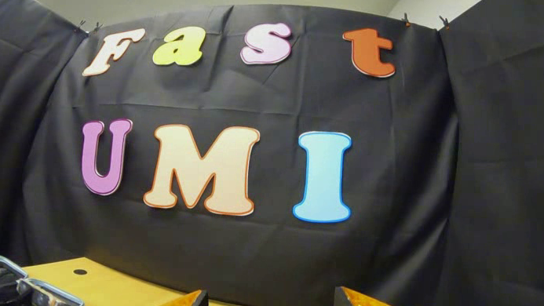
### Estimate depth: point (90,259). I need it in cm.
Close to 75.0 cm.

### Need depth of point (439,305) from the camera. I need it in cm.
Roughly 55.7 cm from the viewpoint.

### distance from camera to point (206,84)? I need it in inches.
Looks like 33.9 in.

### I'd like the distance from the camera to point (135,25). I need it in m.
Maybe 1.000 m.

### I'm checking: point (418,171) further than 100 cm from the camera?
No

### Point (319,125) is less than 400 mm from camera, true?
No

